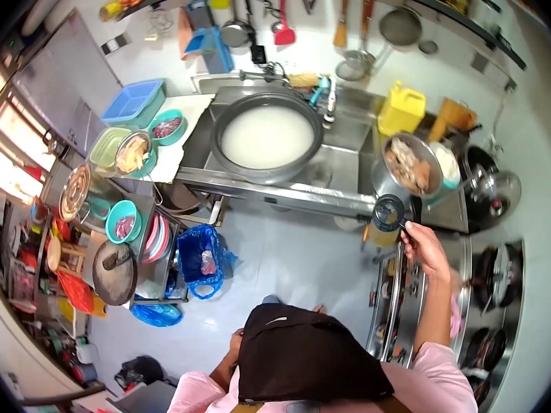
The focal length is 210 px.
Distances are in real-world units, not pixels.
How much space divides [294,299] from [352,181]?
92.1cm

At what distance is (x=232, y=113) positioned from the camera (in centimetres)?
82.3

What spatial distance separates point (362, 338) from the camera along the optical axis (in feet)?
3.772

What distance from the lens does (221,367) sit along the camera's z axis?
17.92 inches

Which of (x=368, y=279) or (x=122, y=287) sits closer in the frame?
(x=122, y=287)

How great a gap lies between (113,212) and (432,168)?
5.093 ft

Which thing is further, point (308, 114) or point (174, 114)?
point (174, 114)

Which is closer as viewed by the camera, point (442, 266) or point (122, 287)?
point (442, 266)

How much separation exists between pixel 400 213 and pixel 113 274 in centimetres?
122.8

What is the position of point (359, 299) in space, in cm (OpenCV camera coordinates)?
(63.4, 70.4, 140.2)

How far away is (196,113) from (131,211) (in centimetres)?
66.8

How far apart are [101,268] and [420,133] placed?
2.140 metres

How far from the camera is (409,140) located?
0.774 metres

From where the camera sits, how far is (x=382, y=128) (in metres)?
0.939

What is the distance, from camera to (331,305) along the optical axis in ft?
4.615

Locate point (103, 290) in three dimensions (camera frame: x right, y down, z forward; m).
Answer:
(-0.950, 0.458, 0.806)

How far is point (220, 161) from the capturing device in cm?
75.4

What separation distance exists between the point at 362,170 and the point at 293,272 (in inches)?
35.66

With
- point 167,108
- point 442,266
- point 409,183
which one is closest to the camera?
point 442,266

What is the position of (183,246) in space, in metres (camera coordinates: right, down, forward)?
(-0.572, 0.244, 1.207)

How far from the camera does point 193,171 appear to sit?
3.141 feet

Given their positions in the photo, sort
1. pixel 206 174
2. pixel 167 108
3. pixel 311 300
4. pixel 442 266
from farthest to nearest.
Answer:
pixel 311 300 → pixel 167 108 → pixel 206 174 → pixel 442 266

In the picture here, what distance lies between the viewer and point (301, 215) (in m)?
1.609
